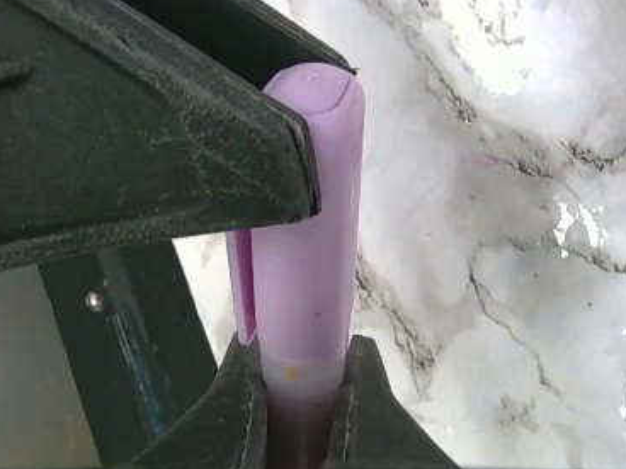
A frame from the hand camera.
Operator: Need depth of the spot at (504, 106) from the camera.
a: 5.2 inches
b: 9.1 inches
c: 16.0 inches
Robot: b
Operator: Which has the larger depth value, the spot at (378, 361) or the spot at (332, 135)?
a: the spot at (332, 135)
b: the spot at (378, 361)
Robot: b
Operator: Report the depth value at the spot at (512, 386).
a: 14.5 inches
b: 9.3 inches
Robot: b
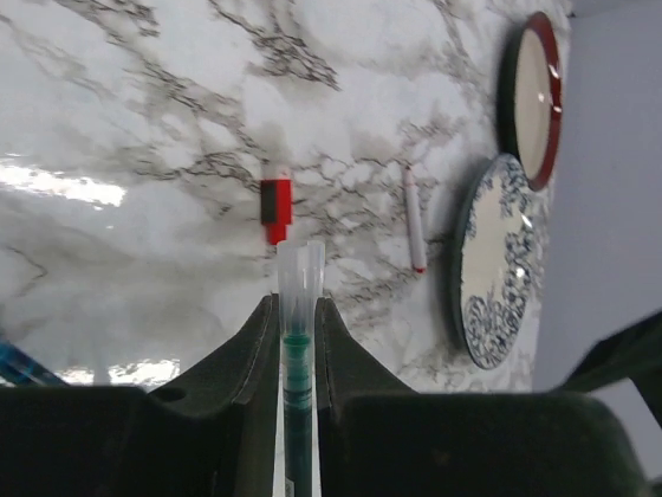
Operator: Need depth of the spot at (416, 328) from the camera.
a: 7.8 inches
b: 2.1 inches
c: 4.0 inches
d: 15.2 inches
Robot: d
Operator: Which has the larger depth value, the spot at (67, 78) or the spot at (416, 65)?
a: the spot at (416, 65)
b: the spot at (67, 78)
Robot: a
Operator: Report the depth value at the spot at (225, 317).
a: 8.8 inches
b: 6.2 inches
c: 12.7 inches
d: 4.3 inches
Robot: a
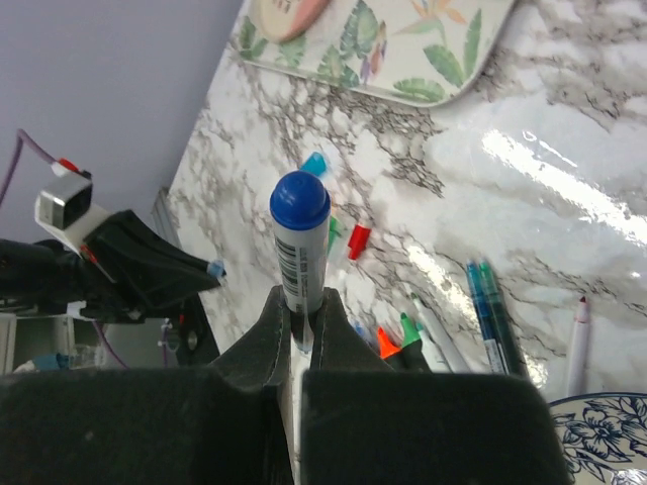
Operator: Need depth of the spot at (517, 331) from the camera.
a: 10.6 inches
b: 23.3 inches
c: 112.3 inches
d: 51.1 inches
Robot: a
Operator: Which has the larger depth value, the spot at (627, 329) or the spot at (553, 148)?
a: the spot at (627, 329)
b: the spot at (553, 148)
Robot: b
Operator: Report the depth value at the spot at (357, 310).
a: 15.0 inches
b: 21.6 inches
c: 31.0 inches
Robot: a
